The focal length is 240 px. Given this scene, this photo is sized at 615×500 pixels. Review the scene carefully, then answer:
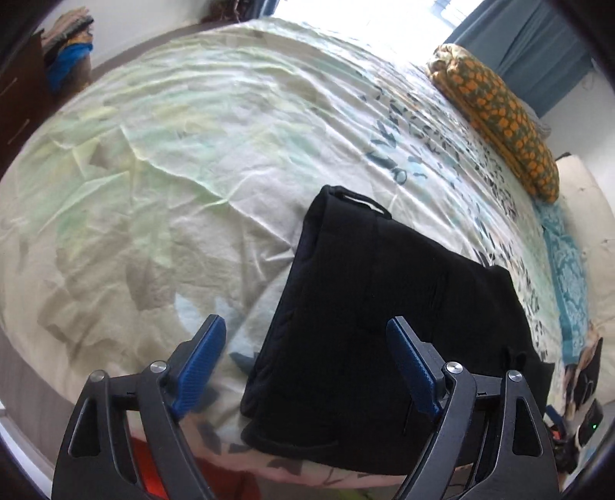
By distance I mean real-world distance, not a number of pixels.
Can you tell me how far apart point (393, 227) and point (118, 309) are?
0.581ft

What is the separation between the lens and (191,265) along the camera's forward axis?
0.14 metres

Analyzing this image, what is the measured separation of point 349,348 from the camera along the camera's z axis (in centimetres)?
11.2

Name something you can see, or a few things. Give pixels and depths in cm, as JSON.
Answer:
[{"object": "pants", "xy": [384, 308], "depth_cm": 12.6}]

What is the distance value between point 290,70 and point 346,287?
358 mm

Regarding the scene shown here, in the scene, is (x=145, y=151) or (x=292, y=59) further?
(x=292, y=59)

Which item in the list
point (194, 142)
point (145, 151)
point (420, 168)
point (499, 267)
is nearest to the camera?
point (145, 151)

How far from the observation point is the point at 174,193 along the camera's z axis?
0.490ft

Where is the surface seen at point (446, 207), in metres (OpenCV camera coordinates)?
(0.197, -0.065, 0.282)

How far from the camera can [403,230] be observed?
147 mm

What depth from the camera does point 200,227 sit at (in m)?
0.15

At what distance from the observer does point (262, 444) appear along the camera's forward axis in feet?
0.28

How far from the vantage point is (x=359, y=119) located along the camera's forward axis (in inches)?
11.62

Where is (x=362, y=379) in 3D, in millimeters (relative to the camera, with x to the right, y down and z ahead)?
(31, 67, 113)

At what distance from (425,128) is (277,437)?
1.712ft

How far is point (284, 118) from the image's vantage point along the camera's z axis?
0.24 m

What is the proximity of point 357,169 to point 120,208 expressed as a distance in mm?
227

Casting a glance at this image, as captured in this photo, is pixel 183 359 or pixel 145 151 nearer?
pixel 183 359
